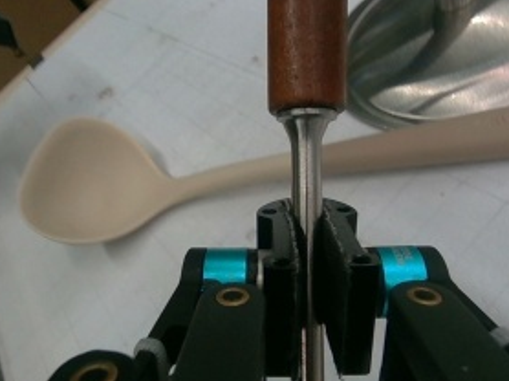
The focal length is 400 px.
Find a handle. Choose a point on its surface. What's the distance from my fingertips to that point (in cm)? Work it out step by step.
Where the fingertips would meet: pixel (293, 240), depth ≈ 11.2 cm
Handle: pixel (306, 21), depth ≈ 9.2 cm
Ahead = object depth - fingertip depth = 9.2 - 11.2 = -2.0 cm
Right of the fingertips ≈ 0.1 cm
Down from the fingertips ≈ -5.2 cm
Distance = sqrt(ahead^2 + right^2 + down^2) = sqrt((-2.0)^2 + 0.1^2 + (-5.2)^2) = 5.6 cm
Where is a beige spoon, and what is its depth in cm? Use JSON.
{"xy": [96, 189], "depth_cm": 25.6}
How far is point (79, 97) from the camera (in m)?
0.380
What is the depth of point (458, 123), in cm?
17.0
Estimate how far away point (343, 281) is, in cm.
8.0
